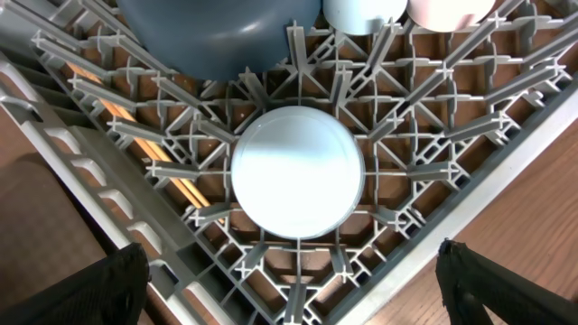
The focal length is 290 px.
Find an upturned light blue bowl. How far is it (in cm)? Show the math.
Pixel: (298, 171)
Opposite edges: (231, 172), (364, 172)
Apparent size = 364 − 231 = 133 px
True size ≈ 10.1 cm
Distance = focal length × true size ÷ apparent size = 290 × 10.1 ÷ 133 = 22.0 cm
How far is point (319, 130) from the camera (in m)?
0.220
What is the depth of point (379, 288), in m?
0.269
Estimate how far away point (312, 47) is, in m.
0.313
